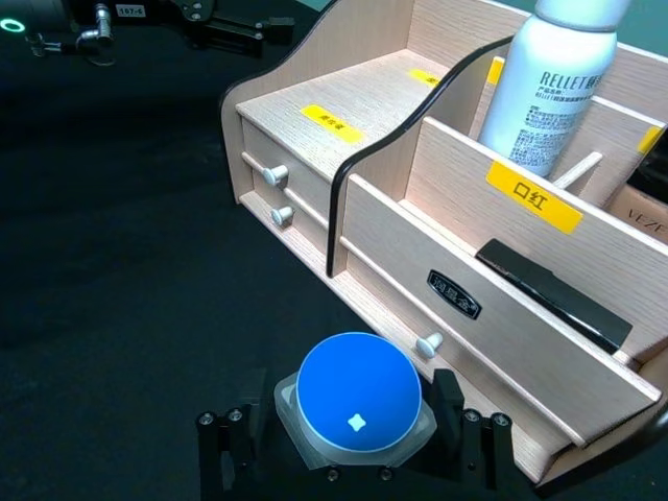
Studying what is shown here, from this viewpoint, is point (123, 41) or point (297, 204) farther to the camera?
point (123, 41)

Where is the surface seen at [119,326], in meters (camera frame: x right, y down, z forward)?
(-0.131, 0.046, 0.252)

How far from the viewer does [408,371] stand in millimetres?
181

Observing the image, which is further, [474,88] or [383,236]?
[474,88]

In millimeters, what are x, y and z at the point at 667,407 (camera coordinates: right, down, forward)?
(110, 51, 134)

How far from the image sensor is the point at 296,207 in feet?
0.936

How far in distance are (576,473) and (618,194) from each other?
130 millimetres

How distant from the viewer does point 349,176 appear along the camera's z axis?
21.7 centimetres

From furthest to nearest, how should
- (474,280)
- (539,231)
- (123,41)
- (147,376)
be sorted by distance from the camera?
(123,41)
(147,376)
(539,231)
(474,280)

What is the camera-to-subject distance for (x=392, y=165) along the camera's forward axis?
24.1cm

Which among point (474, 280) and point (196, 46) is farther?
point (196, 46)

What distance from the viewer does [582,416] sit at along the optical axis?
0.551ft

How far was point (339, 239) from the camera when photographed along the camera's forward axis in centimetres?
25.0

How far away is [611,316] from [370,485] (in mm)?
157

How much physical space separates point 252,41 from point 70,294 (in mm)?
211

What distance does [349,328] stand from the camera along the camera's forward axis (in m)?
0.258

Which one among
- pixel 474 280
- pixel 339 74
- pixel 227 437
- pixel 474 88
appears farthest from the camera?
pixel 339 74

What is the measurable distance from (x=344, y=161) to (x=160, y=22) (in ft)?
0.618

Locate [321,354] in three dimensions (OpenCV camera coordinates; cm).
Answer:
(-0.4, 4.7, 18.6)

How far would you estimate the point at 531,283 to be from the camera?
205 mm

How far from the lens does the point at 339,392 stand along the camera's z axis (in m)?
0.173

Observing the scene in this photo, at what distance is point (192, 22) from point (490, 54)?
19.4cm

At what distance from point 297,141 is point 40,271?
198mm
